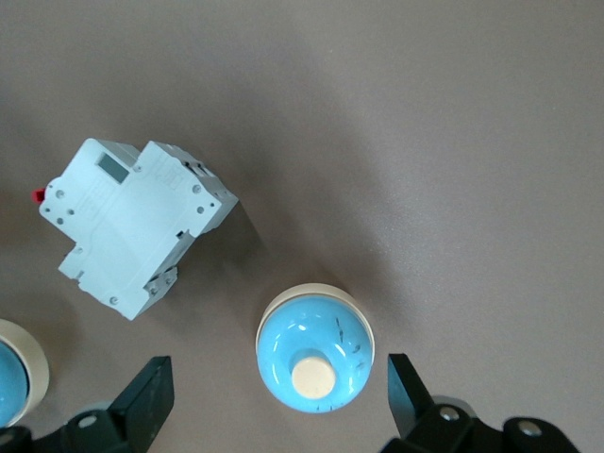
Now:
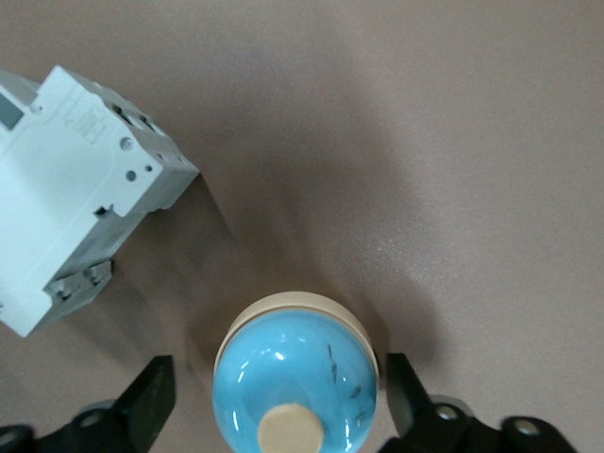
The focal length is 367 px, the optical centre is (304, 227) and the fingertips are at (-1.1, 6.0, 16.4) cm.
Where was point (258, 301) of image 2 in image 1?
[285, 291]
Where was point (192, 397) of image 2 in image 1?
[240, 360]
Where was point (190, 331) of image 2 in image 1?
[236, 314]
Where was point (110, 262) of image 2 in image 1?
[177, 268]
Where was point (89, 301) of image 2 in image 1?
[162, 296]
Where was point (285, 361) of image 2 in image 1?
[306, 331]
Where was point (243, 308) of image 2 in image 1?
[274, 296]
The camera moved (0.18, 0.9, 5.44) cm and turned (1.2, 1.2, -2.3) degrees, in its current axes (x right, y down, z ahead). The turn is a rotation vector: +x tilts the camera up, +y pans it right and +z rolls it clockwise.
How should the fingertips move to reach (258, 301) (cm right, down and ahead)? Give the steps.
In image 1: (285, 291)
Lens distortion: small, but the parallax is too slight for a reliable depth
Depth ≈ 14.5 cm
Right of the camera = (x - centre x) × depth / focal length = (258 - 304) × 14.5 / 367 = -1.8 cm
Down from the camera = (y - centre y) × depth / focal length = (301 - 227) × 14.5 / 367 = 2.9 cm
From the fingertips = (right, down, depth) - fingertips = (-1.8, 2.9, 14.5) - (-1.1, 6.0, 16.4) = (-0.7, -3.1, -1.9) cm
Between the fingers? no
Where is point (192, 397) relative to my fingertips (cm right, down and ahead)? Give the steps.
In image 1: (240, 360)
Lens distortion: small
With the camera's turn undone = (240, 360) rotated by (-1.2, -1.2, 2.3) degrees = (226, 366)
Disparity in x = 226 - 192 = 34 px
Pixels from centre = 226 - 304 = -78 px
Depth = (focal length × move right - pixels from centre × move ahead) / disparity = (367 × 0.18 - (-78) × 5.44) / 34 = (66.06 - (-424.32)) / 34 = 490.38 / 34 = 14.4 cm
Right of the camera = (x - centre x) × depth / focal length = (192 - 304) × 14.4 / 367 = -4.4 cm
Down from the camera = (y - centre y) × depth / focal length = (397 - 227) × 14.4 / 367 = 6.7 cm
From the fingertips = (right, down, depth) - fingertips = (-4.4, 6.7, 14.4) - (-1.1, 6.0, 16.4) = (-3.3, 0.7, -2.0) cm
Between the fingers? maybe
